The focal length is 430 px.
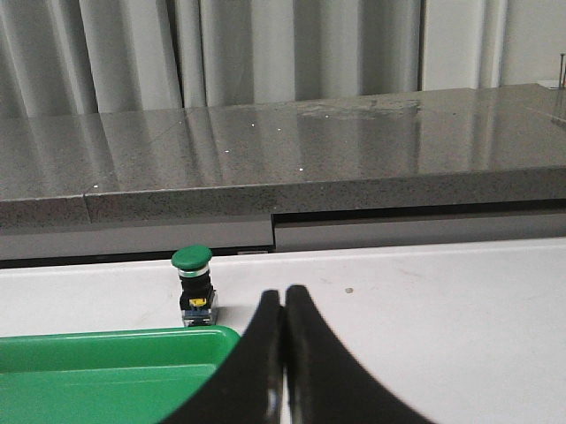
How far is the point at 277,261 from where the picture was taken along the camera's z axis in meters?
0.544

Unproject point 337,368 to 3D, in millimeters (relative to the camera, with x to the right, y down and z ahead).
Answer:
(10, 29, 75)

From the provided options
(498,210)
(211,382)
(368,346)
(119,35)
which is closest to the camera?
(211,382)

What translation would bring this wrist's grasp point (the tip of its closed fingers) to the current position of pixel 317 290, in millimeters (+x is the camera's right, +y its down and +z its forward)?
(39, 66, 364)

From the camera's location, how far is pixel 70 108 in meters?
1.151

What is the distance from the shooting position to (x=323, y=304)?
17.95 inches

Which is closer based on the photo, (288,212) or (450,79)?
(288,212)

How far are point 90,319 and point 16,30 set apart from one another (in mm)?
918

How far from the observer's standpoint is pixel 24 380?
15.11 inches

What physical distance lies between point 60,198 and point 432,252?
0.459 meters

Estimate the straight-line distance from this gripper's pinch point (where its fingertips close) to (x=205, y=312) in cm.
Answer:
32.2

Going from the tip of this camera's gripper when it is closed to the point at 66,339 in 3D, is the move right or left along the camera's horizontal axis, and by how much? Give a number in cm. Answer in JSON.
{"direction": "left", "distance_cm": 19.2}

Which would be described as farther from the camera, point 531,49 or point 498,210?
point 531,49

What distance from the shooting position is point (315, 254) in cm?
55.2

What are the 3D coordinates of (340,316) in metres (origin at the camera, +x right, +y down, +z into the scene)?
(0.060, 0.115, 0.435)

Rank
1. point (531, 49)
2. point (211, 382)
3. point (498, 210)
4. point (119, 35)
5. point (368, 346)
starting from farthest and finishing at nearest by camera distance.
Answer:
point (119, 35) > point (531, 49) > point (498, 210) > point (368, 346) > point (211, 382)

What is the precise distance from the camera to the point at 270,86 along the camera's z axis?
1126 mm

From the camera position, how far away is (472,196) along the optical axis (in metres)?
0.518

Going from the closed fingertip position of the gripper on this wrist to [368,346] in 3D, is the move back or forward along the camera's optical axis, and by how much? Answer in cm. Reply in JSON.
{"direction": "forward", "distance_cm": 27.8}

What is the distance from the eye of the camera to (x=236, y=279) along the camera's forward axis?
512 mm

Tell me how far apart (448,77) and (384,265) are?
0.725m

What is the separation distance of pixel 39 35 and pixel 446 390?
46.50 inches

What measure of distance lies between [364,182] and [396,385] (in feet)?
0.776

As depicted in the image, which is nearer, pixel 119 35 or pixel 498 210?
pixel 498 210

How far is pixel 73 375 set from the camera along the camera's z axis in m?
0.386

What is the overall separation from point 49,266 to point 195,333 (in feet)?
0.996

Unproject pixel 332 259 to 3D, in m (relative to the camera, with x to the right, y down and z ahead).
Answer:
(0.064, 0.071, 0.540)
